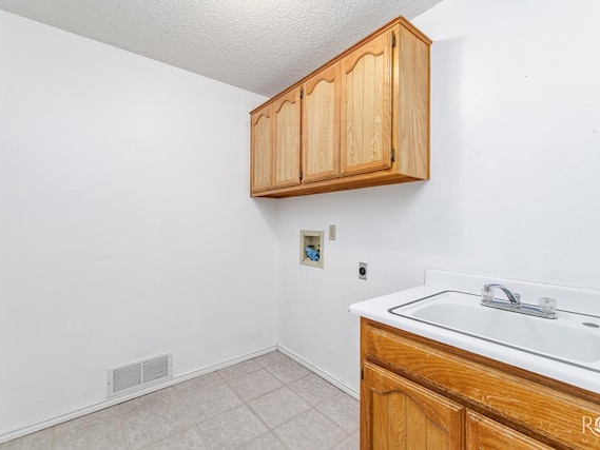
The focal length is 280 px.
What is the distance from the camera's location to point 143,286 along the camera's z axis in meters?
2.11

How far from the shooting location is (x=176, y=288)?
2.24 m

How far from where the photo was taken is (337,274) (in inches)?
83.8

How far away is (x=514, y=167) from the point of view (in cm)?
124

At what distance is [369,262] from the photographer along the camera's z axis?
1.89 metres

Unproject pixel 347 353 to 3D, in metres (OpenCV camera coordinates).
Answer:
(0.35, 0.93, 2.03)

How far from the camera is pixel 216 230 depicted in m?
2.42

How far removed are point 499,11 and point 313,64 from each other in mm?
1195

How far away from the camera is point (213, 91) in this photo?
2391mm

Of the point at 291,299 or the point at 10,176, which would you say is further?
the point at 291,299

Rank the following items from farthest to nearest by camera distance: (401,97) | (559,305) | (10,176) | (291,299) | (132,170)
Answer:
(291,299) → (132,170) → (10,176) → (401,97) → (559,305)

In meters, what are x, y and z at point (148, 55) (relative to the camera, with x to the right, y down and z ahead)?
(-1.07, -1.21, 2.07)

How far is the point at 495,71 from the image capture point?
1.30 m

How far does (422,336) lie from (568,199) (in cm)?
83

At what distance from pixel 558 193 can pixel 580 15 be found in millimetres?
709

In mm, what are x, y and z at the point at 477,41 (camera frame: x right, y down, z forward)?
(888, -916, 1366)

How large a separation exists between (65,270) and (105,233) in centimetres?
30

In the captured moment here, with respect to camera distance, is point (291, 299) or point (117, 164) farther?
point (291, 299)

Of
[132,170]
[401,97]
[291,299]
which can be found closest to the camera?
[401,97]

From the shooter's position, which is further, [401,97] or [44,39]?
[44,39]

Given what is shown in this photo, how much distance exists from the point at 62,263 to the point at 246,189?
1.36 m

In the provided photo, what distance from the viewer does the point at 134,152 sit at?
206 centimetres

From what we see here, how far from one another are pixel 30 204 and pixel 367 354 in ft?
6.77
